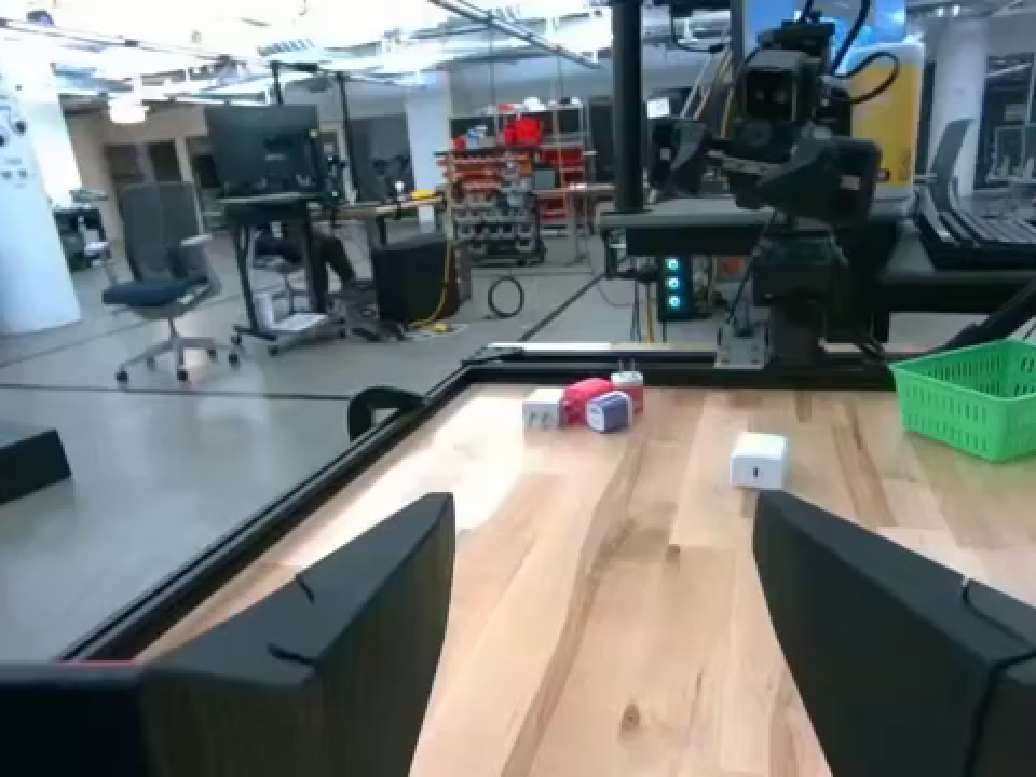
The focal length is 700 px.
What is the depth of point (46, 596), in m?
2.007
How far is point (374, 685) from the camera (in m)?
0.070
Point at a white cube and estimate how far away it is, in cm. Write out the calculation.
Location: (762, 450)
Edges: (733, 458), (787, 464)
Apparent size = sqrt((787 - 733)^2 + (464 - 458)^2) = 54 px
True size: about 3.8 cm
Depth = focal length * true size / apparent size = 700 * 3.8 / 54 = 49.3 cm
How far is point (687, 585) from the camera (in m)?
0.414
